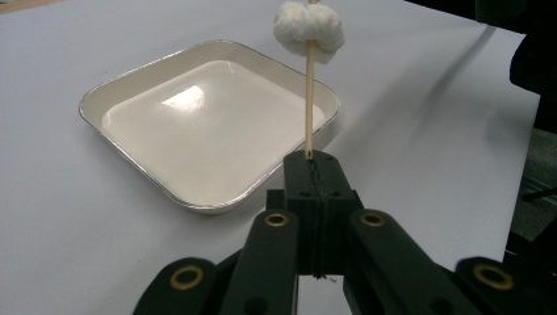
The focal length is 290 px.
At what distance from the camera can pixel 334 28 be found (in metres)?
0.124

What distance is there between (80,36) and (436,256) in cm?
37.4

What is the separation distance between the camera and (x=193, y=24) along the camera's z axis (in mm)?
338

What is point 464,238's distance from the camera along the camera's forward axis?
16.9 centimetres

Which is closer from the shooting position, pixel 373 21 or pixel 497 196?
pixel 497 196

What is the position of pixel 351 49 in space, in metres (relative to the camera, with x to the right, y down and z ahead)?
(0.085, -0.124, 0.325)

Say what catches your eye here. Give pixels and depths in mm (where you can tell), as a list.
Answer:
- thin wooden skewer (309, 99)
- tray floor (197, 124): 215 mm

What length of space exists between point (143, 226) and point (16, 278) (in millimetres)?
58

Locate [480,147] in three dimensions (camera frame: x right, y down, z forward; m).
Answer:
(0.162, -0.008, 0.226)

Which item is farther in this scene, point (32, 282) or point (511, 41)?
point (511, 41)

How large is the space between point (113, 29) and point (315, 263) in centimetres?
34.6

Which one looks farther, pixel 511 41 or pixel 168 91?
pixel 511 41

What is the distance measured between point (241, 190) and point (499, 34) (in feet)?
1.442

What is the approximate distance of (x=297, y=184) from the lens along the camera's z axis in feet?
0.289

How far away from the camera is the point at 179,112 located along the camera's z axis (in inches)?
8.78

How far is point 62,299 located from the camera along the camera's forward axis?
0.130m

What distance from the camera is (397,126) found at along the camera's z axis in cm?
23.6

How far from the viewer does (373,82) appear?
28.1cm
